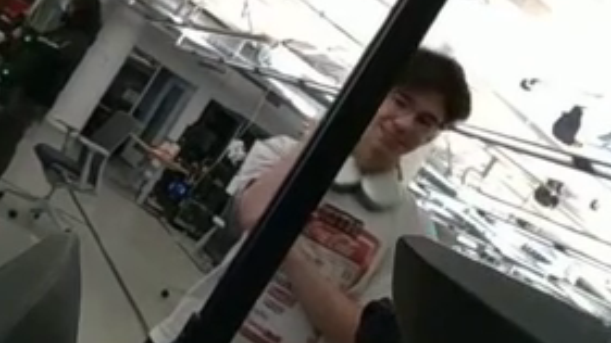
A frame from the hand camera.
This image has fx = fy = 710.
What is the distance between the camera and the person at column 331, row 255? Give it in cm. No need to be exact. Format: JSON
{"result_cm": 137}
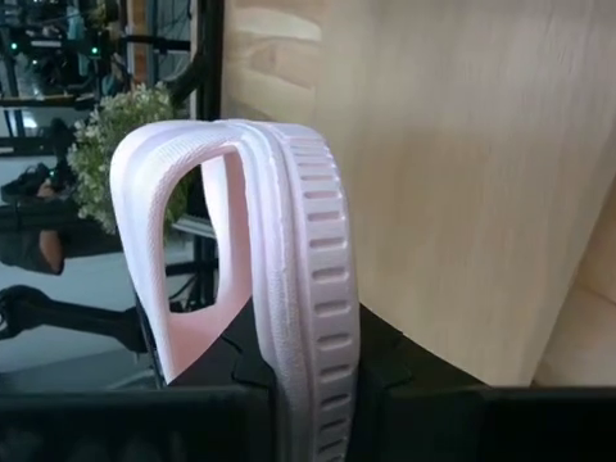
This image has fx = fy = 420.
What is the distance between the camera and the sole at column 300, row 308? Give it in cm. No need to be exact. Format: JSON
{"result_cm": 7}
